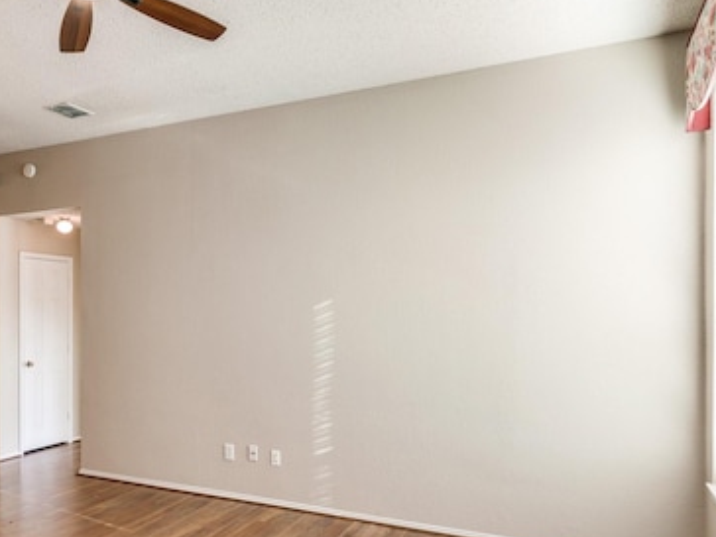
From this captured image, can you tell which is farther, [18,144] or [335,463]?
[18,144]

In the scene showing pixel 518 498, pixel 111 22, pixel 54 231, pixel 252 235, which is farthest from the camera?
pixel 54 231

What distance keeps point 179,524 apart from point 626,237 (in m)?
3.29

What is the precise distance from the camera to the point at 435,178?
4.15 metres

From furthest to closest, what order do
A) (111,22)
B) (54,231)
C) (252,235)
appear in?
1. (54,231)
2. (252,235)
3. (111,22)

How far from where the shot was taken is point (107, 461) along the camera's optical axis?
491 cm

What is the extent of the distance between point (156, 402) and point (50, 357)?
2016mm

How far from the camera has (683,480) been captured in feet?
11.8

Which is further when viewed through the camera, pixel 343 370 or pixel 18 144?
pixel 18 144

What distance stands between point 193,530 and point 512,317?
8.05 feet

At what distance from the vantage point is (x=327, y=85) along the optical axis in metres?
4.27

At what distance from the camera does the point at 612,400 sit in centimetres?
373

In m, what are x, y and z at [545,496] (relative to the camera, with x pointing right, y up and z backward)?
(1.10, -1.37, -3.80)

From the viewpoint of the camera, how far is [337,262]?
4344 mm

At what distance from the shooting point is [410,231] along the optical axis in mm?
4179

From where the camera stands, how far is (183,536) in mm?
3709

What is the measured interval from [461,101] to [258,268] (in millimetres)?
1789

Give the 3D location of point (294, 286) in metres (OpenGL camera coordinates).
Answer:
(-0.48, -0.13, -4.45)

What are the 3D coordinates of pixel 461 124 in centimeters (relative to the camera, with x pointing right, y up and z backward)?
(62, 90, -413)

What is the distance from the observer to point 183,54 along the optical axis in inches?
143

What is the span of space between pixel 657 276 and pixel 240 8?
268 cm

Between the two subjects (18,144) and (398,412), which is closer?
(398,412)

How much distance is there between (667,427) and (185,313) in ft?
10.8
